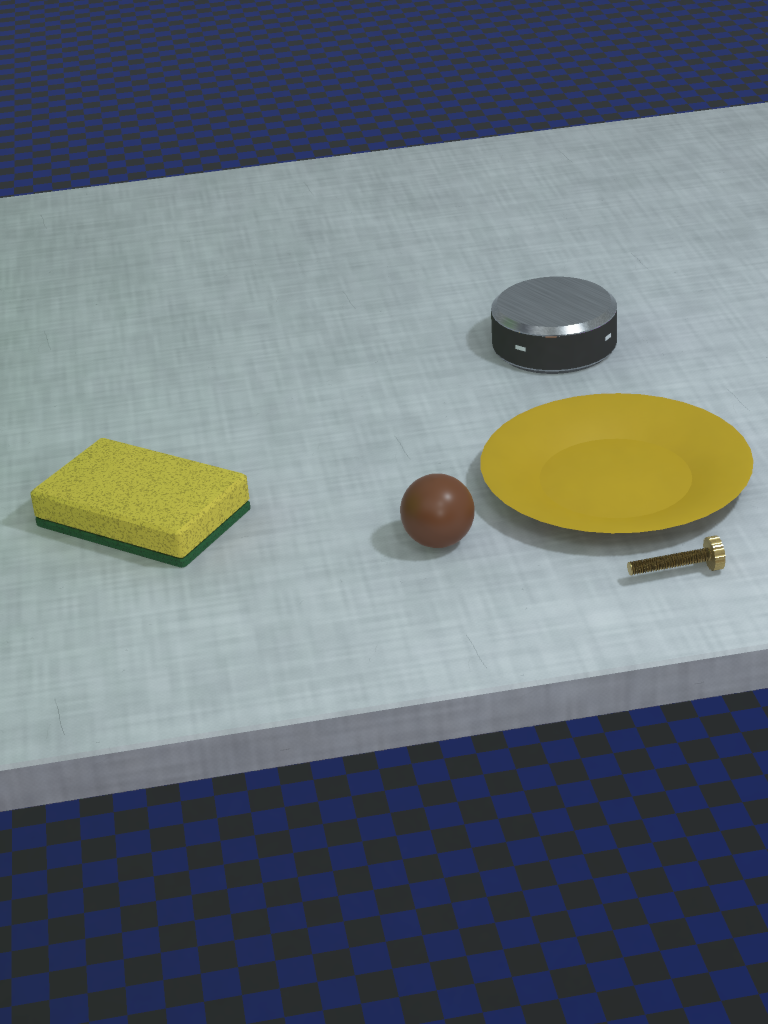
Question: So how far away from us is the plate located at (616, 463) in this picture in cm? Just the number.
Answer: 110.4

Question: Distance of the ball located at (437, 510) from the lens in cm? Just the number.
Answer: 101.8

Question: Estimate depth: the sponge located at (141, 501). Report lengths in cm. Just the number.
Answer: 106.1

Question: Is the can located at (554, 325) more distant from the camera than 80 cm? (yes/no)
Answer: Yes

